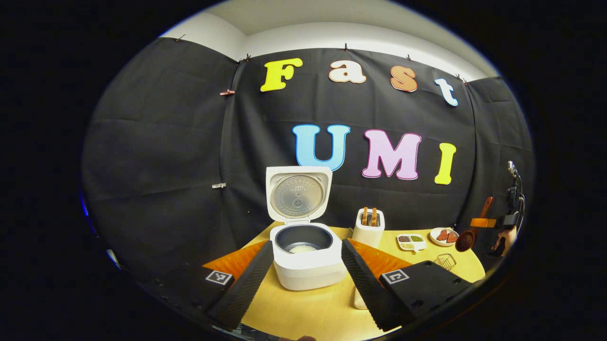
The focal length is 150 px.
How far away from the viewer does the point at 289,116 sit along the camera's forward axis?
0.842m

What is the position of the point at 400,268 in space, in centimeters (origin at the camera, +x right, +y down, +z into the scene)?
(6.7, 7.4, 6.9)

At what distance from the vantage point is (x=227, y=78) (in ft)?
2.684

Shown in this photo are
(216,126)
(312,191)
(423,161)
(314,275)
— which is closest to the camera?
(314,275)

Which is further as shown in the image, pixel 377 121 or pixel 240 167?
pixel 240 167

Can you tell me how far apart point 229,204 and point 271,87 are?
94.7 centimetres

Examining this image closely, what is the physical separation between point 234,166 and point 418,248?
1209 millimetres

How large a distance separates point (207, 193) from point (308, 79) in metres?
1.038

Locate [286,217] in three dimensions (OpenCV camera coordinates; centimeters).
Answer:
(-7.0, 19.4, 56.5)

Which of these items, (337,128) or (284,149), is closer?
(337,128)

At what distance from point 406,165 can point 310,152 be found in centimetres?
57.4

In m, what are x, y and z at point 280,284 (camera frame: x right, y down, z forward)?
(-0.078, 0.414, 0.366)

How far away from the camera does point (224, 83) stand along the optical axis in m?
0.805

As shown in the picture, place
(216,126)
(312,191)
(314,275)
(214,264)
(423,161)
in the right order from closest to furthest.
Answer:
(214,264) < (314,275) < (312,191) < (423,161) < (216,126)

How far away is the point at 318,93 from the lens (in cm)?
78.7

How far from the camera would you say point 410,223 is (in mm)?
763

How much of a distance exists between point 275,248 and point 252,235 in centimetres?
71.3

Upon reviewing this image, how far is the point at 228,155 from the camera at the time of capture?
933 mm

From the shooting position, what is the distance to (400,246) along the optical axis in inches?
21.50

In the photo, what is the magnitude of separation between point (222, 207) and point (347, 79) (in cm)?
126.5

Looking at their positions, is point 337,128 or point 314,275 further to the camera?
point 337,128

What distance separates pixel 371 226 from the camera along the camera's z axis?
545mm

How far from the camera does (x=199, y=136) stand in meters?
0.735
